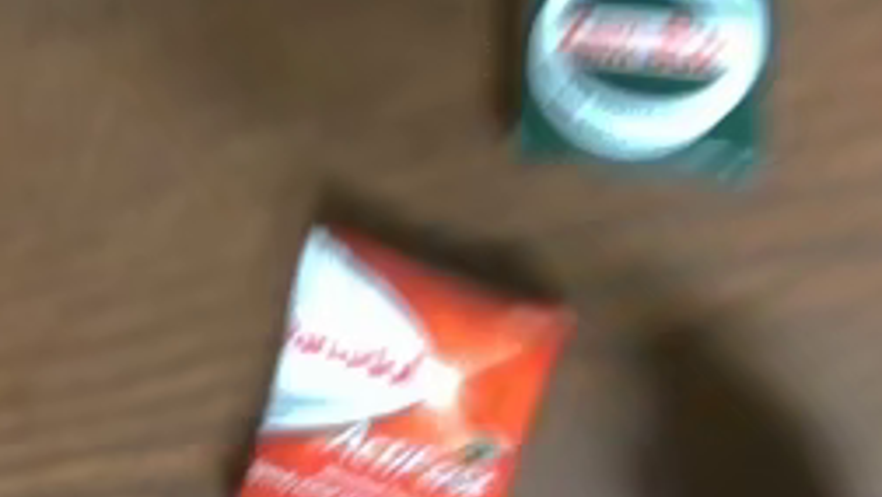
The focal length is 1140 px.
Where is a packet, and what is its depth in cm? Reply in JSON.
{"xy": [418, 355], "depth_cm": 28.6}
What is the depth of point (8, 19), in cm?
36.0
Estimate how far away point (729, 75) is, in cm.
29.5
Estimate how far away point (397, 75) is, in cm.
33.7
